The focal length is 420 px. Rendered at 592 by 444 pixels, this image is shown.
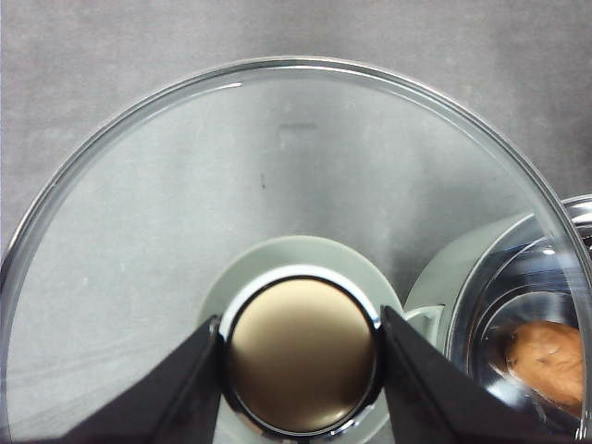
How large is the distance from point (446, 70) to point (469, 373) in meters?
0.317

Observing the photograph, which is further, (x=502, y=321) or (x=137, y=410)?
(x=502, y=321)

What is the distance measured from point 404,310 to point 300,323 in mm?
292

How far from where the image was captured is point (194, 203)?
0.419 meters

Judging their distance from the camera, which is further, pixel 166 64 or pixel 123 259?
pixel 166 64

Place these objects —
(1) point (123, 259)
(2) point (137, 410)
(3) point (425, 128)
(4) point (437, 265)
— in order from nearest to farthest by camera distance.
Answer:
(2) point (137, 410)
(4) point (437, 265)
(1) point (123, 259)
(3) point (425, 128)

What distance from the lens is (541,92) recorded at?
44.6 centimetres

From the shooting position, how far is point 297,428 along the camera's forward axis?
3.84 inches

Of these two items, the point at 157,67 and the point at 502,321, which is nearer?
the point at 502,321

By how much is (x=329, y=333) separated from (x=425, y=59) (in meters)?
0.426

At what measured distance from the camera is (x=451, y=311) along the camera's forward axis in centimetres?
26.3

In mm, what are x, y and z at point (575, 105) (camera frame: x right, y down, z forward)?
(281, -121, 443)

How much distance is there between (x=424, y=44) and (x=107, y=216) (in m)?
0.377

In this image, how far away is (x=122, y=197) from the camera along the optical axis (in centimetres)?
42.0

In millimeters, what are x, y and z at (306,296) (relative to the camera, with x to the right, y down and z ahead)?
(0, 18, 102)

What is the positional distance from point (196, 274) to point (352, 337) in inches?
12.84

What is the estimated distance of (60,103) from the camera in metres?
0.441

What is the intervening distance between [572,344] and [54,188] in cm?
32.9

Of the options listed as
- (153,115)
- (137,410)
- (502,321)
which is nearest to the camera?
(137,410)

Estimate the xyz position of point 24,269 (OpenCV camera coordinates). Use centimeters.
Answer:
(-12.2, 2.1, 18.1)

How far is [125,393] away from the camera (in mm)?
75

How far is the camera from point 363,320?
101 millimetres

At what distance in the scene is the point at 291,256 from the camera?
0.111 metres
